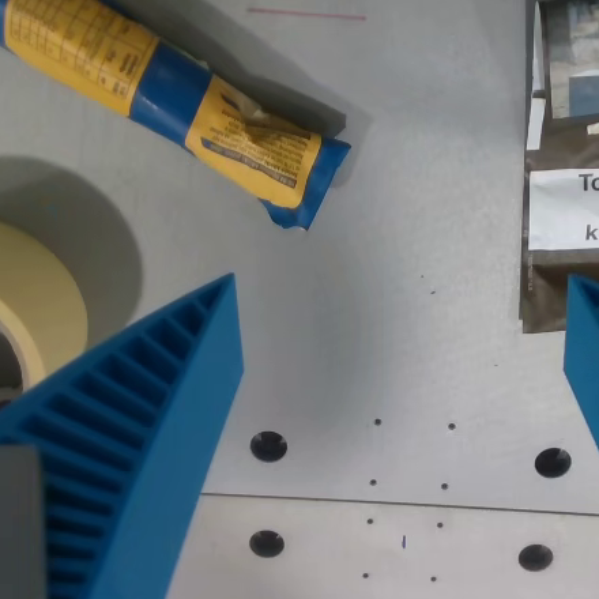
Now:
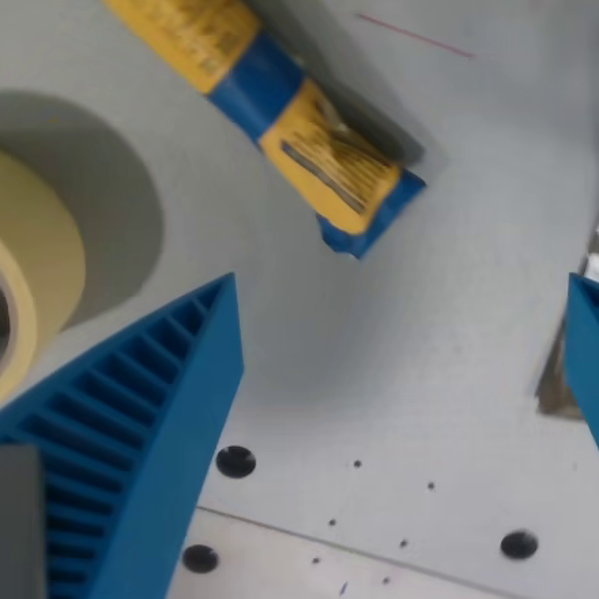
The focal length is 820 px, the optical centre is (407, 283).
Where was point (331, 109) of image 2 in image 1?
[246, 100]
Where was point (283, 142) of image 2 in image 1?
[203, 139]
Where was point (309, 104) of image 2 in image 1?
[219, 99]
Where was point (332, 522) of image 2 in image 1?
[373, 482]
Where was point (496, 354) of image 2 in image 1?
[471, 288]
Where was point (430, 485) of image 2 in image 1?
[451, 426]
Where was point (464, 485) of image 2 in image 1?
[482, 418]
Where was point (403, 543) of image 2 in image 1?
[444, 486]
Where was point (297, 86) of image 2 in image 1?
[207, 87]
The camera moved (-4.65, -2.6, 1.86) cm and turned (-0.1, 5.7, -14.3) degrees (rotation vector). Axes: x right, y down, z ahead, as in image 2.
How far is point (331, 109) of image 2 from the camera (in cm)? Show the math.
In image 1: (246, 100)
Lens distortion: small
Corrected for the turn = (246, 100) rotated by (0.1, -5.7, 14.3) degrees = (212, 49)
Shift in x = 212 − 331 = -119 px
Pixels from centre = 212 − 407 = -195 px
Depth = (focal length × move right − pixels from centre × move ahead) / shift = (820 × (-4.65) − (-195) × 1.86) / (-119) = (-3813 − (-362.7)) / (-119) = -3450.3 / (-119) = 29.0 cm
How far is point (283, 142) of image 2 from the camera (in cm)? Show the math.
In image 1: (203, 139)
Lens distortion: small
Corrected for the turn = (203, 139) rotated by (0.1, -5.7, 14.3) degrees = (159, 76)
Shift in x = 159 − 283 = -124 px
Pixels from centre = 159 − 407 = -248 px
Depth = (focal length × move right − pixels from centre × move ahead) / shift = (820 × (-4.65) − (-248) × 1.86) / (-124) = (-3813 − (-461.28)) / (-124) = -3351.72 / (-124) = 27.0 cm
